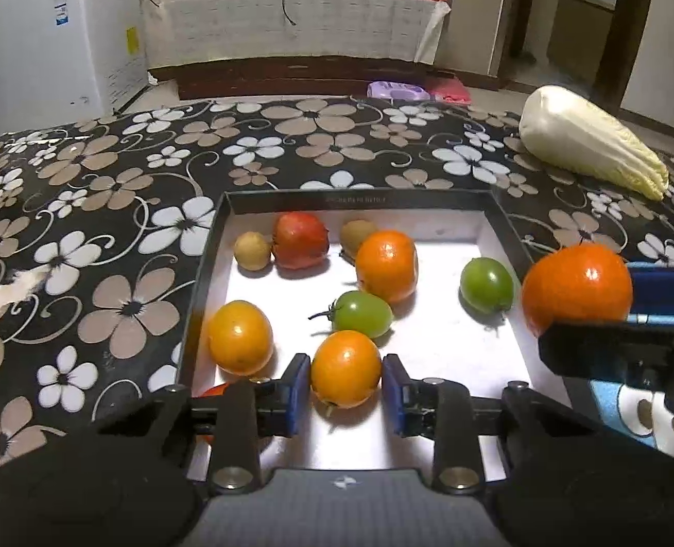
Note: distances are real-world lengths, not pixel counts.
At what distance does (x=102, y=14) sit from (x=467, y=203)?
1769 millimetres

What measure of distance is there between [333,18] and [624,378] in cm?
164.6

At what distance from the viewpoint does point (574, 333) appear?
0.312 feet

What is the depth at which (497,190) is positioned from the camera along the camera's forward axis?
31.5cm

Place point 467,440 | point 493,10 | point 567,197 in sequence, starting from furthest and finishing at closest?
point 493,10 → point 567,197 → point 467,440

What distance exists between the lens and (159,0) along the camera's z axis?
4.841 feet

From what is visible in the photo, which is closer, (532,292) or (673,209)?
(532,292)

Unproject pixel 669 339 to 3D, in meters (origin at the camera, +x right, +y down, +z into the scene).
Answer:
(0.081, 0.016, 0.066)

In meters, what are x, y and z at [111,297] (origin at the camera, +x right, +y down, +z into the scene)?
(-0.144, 0.015, 0.216)

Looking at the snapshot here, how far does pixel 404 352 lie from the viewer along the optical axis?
0.643 feet

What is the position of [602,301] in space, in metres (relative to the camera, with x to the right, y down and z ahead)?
(0.081, 0.009, 0.097)

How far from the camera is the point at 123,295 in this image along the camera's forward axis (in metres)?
0.22

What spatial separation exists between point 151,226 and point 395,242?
0.18 metres

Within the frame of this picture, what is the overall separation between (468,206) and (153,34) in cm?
211.8

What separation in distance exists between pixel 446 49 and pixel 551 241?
193.8 centimetres

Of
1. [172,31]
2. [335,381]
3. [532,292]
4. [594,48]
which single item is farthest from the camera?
[594,48]

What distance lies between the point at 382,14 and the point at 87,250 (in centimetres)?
153.7

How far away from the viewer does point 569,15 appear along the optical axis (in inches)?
87.33

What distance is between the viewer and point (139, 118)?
402 mm

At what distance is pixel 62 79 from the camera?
1.19 m

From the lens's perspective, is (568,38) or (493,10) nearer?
(493,10)

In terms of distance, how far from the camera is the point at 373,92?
1.48 meters

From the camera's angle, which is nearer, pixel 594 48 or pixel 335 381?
pixel 335 381
